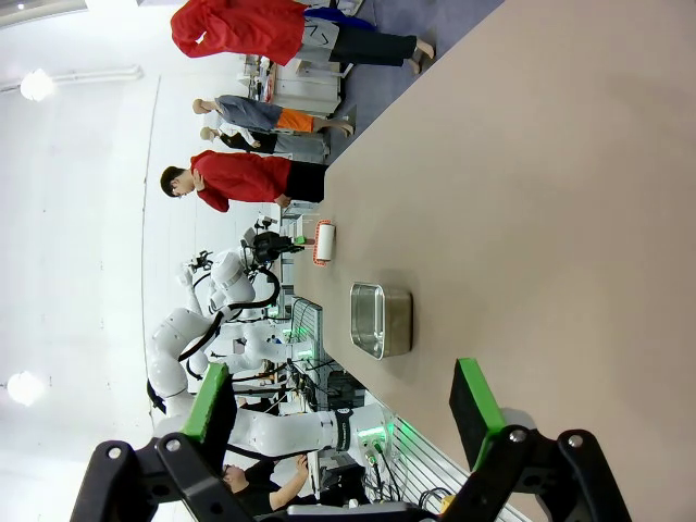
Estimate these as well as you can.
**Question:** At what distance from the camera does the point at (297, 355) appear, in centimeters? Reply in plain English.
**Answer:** Along the camera's viewing axis, the point at (297, 355) is 218.1 cm out.

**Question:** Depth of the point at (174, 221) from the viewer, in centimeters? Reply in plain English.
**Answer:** Seen from the camera, the point at (174, 221) lies at a depth of 429.0 cm.

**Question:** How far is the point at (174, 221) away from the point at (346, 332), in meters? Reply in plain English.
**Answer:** Taking depth into account, the point at (174, 221) and the point at (346, 332) are 3.912 m apart.

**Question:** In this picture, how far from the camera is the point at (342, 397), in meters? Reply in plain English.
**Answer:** The point at (342, 397) lies at roughly 2.435 m from the camera.

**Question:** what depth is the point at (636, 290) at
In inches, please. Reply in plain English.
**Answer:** The point at (636, 290) lies at roughly 9.9 in from the camera.

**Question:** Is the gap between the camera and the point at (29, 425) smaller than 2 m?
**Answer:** No.

